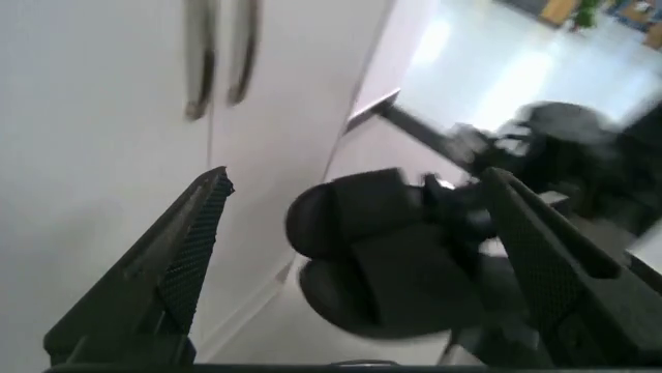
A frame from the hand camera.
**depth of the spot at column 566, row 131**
29.5 cm.

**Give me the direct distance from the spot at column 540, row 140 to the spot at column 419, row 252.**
14.8 cm.

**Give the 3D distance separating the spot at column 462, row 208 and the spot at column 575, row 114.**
13.5 cm.

